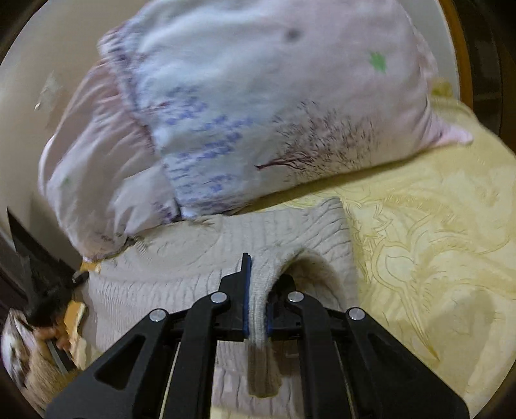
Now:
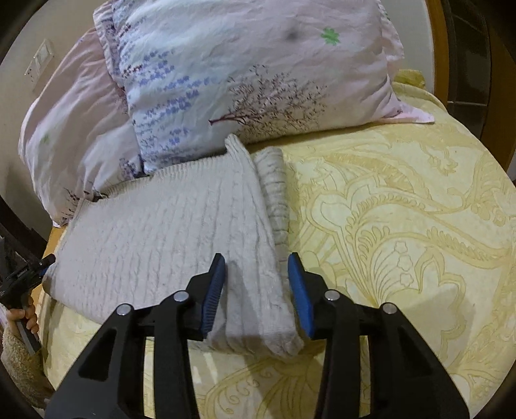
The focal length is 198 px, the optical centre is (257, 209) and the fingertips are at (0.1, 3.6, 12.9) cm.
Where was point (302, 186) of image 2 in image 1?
[364, 238]
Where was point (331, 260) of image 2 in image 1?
[398, 318]
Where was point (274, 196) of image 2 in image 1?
[344, 259]
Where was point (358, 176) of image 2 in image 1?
[416, 222]
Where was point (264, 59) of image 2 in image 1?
[313, 94]
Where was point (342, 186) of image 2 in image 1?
[404, 236]
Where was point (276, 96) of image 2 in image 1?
[330, 137]
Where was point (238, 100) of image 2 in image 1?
[287, 142]
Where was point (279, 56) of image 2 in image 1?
[329, 89]
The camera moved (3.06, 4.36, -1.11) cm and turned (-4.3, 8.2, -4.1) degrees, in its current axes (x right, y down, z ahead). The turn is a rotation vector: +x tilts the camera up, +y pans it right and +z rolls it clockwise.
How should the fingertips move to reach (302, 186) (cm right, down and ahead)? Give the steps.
Same point in image 1: (364, 238)
Lens distortion: too large to triangulate
Depth ≈ 19.2 cm
Right of the camera ≈ 4.5 cm
Down from the camera ≈ -2.3 cm
Offset = (right, down, depth) − fingertips = (4.5, -2.3, 19.2) − (0.1, 3.6, 12.9) = (4.4, -5.9, 6.3) cm
Between the fingers? no
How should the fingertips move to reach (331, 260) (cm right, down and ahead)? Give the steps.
Same point in image 1: (398, 318)
Lens distortion: too large to triangulate
Depth ≈ 13.7 cm
Right of the camera ≈ 5.5 cm
Down from the camera ≈ 3.8 cm
Offset = (right, down, depth) − fingertips = (5.5, 3.8, 13.7) − (0.1, 3.6, 12.9) = (5.4, 0.2, 0.8) cm
Between the fingers? no
